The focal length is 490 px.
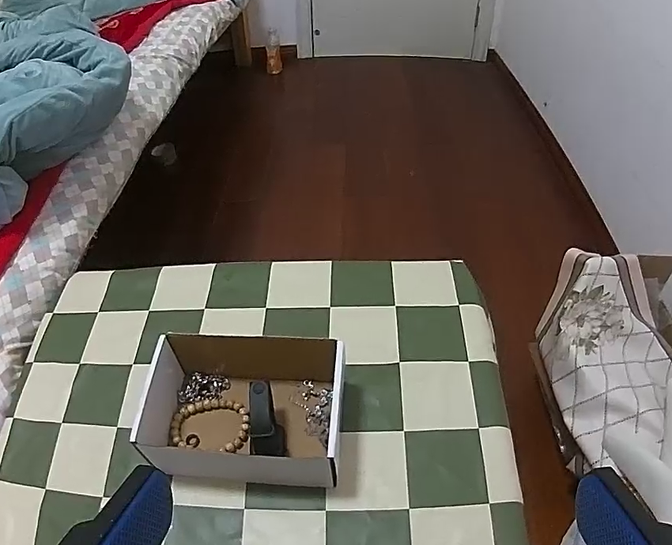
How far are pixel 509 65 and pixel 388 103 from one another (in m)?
0.639

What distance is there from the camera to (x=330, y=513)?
40.1 centimetres

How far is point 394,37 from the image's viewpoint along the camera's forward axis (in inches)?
87.52

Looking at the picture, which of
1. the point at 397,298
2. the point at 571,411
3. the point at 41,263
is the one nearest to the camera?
the point at 397,298

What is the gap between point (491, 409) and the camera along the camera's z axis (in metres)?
0.468

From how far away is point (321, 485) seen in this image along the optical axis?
414mm

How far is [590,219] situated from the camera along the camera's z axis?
131.4 cm

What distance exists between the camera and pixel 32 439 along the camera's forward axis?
0.454 metres

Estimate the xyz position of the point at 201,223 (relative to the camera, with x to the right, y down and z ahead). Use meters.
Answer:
(-0.398, -0.149, 1.404)

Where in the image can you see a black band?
[266,423]

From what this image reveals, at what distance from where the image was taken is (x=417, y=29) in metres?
2.185

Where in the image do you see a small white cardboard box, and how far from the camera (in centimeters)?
[235, 467], 39.6 centimeters

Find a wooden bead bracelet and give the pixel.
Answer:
(211, 423)

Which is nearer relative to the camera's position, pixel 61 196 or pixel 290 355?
pixel 290 355

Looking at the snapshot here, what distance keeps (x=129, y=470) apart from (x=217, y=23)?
1.539 metres

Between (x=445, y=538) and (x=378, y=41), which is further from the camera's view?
(x=378, y=41)

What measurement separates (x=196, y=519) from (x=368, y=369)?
235 mm

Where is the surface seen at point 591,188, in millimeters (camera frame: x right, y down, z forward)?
(763, -274, 1317)

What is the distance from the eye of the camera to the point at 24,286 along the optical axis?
2.017ft

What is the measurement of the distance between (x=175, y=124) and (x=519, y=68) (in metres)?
1.458
